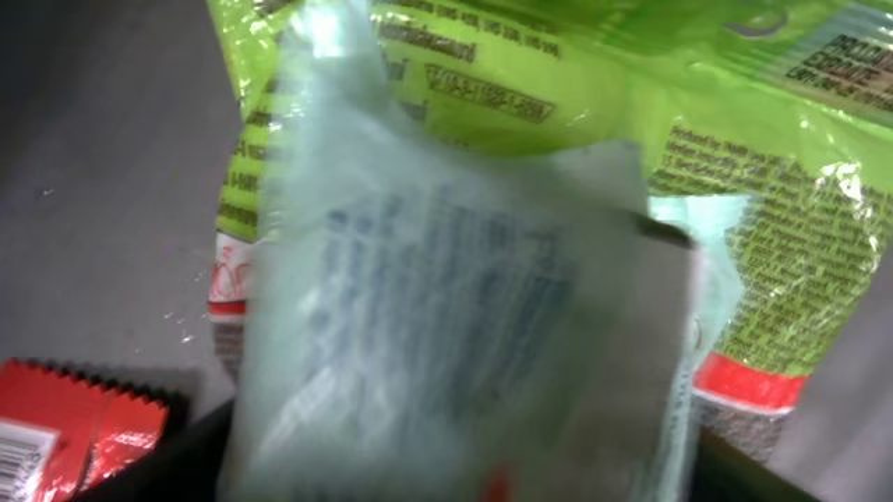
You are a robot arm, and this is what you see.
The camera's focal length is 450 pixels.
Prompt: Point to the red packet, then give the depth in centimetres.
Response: (70, 417), 8.8 centimeters

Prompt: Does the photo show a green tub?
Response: no

